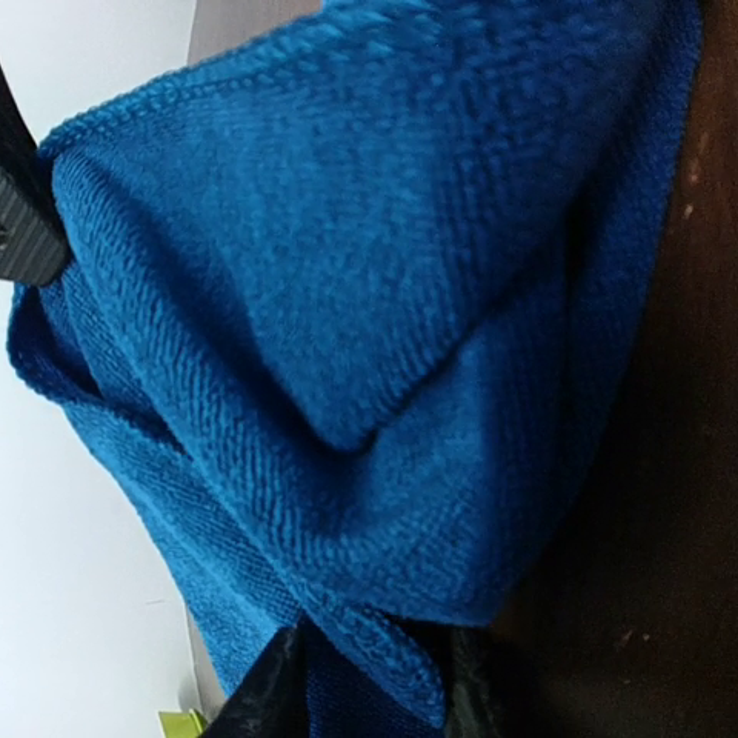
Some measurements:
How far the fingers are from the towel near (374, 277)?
Close to 7.5 centimeters.

